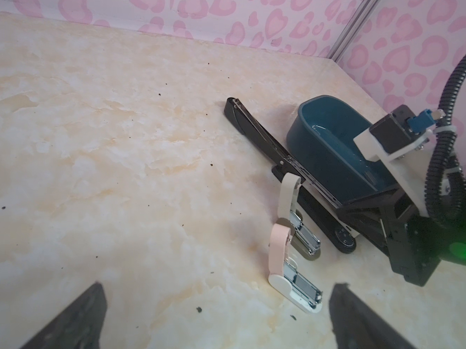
Measured only along the gripper's pointing direction, how far away from the fingertips is the dark teal plastic bin at pixel column 318, row 152?
=> The remaining forward travel before the fingers are even with the dark teal plastic bin at pixel column 318, row 152 is 267 mm.
Left or right: where is the dark teal plastic bin at pixel column 318, row 152 relative to the jaws?
=> The side of the gripper that the dark teal plastic bin at pixel column 318, row 152 is on is the right.
